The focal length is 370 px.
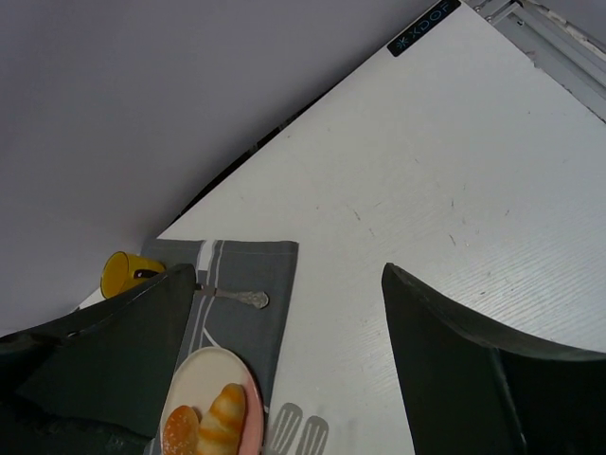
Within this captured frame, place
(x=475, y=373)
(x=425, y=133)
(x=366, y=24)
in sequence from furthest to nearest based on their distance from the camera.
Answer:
(x=366, y=24) → (x=425, y=133) → (x=475, y=373)

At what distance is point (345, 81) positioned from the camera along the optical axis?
604mm

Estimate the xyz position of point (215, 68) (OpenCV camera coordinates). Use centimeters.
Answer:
(-13.1, -24.5, 54.9)

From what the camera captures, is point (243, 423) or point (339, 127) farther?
point (339, 127)

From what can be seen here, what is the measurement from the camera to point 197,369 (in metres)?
0.590

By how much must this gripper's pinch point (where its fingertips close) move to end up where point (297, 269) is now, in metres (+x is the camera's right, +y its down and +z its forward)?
(-0.002, 0.037, 0.395)

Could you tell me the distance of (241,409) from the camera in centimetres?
50.3

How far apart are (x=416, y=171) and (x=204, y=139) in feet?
1.219

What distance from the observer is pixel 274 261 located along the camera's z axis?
0.568m

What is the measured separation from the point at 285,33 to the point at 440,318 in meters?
0.545

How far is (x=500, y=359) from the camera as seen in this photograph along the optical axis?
0.220 feet

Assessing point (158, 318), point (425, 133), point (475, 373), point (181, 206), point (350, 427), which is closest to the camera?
point (475, 373)

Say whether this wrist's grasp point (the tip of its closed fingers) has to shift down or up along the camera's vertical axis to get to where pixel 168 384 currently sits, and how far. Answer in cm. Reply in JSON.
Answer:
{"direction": "down", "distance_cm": 3.4}

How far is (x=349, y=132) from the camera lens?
0.566 metres

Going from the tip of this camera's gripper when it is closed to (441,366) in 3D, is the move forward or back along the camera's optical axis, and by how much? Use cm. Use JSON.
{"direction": "back", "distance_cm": 5.7}

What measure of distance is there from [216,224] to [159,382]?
0.583 meters

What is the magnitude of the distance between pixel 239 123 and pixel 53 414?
62.9 cm

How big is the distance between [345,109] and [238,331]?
38.3cm

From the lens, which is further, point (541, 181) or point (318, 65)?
point (318, 65)

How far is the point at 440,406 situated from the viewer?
0.306ft

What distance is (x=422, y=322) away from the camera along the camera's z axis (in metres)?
0.106

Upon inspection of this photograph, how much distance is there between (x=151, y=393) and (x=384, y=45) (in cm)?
60.7

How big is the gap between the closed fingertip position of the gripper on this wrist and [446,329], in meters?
0.073

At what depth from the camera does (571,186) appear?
376mm

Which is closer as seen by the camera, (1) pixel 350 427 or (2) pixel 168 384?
(2) pixel 168 384

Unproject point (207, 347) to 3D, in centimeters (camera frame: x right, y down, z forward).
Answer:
(-15.0, 18.0, 58.2)

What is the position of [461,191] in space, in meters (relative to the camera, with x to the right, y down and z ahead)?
(0.188, -0.050, 0.440)
